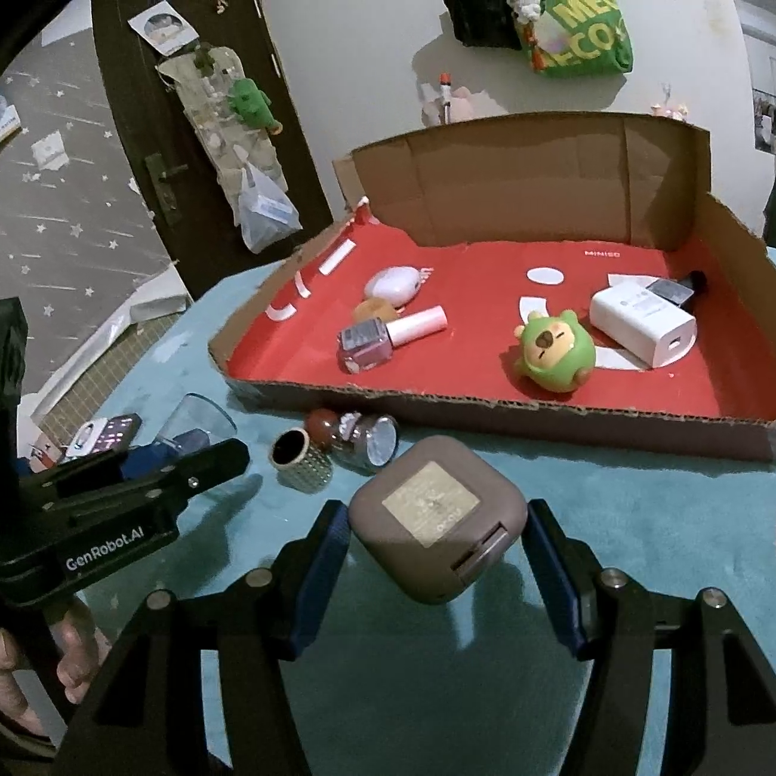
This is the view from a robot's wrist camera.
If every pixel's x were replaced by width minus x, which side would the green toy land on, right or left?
left
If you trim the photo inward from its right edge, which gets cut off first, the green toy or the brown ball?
the green toy
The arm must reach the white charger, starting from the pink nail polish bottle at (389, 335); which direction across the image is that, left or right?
right
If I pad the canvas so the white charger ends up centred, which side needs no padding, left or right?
left
